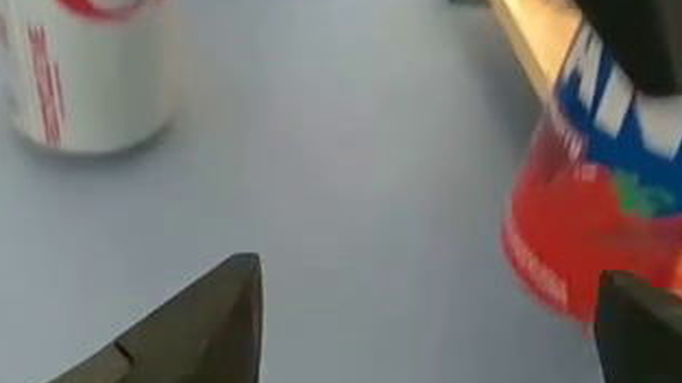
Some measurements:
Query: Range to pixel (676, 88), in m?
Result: 0.145 m
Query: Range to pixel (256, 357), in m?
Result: 0.100 m
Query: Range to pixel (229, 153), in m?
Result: 0.310 m
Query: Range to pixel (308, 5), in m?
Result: 0.409 m
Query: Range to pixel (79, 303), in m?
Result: 0.244 m
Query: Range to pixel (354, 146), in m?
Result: 0.325 m
